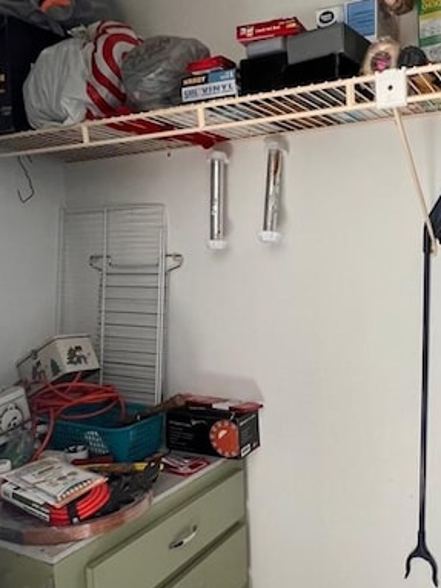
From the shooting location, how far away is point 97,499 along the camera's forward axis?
118 centimetres

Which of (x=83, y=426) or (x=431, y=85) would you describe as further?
(x=83, y=426)

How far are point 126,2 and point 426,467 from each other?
1535mm

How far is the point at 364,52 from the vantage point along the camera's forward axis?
113cm

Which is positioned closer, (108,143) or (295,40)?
(295,40)

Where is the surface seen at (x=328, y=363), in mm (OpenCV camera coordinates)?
(283, 181, 1422)

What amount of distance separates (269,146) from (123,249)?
566mm

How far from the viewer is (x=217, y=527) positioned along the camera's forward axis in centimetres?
146

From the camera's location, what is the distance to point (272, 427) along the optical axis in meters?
1.52

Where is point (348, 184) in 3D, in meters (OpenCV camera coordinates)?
(0.32, -0.27, 1.37)

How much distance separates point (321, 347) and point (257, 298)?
0.74 feet

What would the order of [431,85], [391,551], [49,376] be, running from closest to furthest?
1. [431,85]
2. [391,551]
3. [49,376]

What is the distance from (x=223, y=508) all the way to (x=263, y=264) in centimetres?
65

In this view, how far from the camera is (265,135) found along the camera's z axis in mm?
1467

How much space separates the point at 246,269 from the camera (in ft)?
5.07

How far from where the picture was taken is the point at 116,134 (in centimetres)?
145

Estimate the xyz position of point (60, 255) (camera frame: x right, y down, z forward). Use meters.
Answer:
(-0.48, -0.11, 1.89)

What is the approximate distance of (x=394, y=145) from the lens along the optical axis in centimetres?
130

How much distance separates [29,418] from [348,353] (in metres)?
0.83

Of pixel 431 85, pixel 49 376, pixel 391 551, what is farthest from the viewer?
pixel 49 376

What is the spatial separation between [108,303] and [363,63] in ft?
3.41

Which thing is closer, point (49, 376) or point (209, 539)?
point (209, 539)

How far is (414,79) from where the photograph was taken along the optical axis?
106cm
